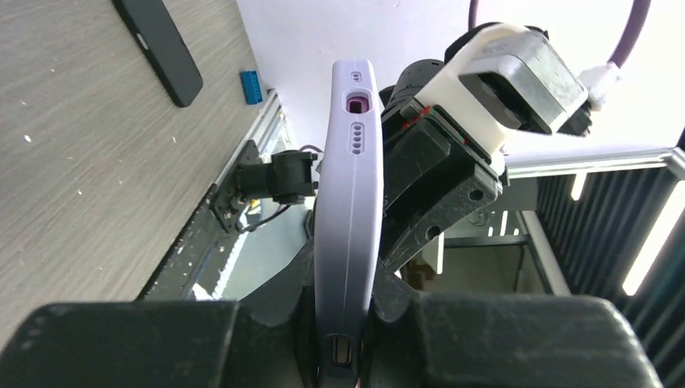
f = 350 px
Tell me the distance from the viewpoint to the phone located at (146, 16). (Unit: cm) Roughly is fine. About 42 cm.
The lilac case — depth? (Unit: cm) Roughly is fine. About 7 cm.
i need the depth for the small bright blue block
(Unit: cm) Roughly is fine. About 68 cm.
